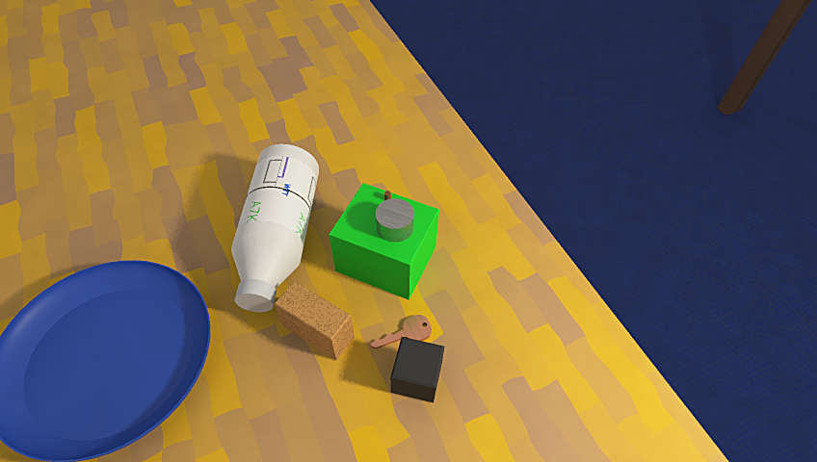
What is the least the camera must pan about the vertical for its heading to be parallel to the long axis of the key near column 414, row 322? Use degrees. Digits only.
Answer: 67
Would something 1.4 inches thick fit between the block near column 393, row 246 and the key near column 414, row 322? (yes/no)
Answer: No.
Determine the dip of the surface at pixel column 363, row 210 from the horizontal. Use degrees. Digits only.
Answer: 0
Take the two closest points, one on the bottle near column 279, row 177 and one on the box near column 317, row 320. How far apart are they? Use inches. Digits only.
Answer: 0.2
